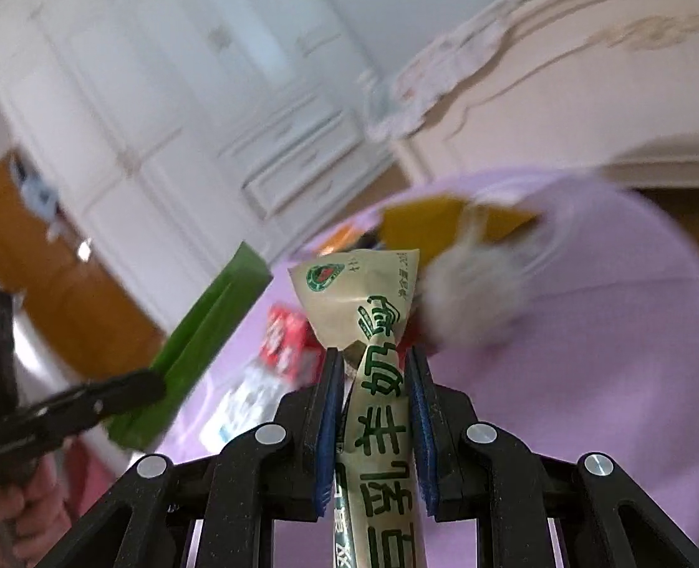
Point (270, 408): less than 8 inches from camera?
Nope

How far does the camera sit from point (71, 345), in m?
Approximately 2.472 metres

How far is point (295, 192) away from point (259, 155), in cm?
Approximately 32.0 centimetres

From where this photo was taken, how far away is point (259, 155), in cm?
Approximately 218.5 centimetres

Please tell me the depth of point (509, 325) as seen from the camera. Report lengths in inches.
Approximately 9.6 inches

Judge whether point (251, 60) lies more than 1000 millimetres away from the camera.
Yep

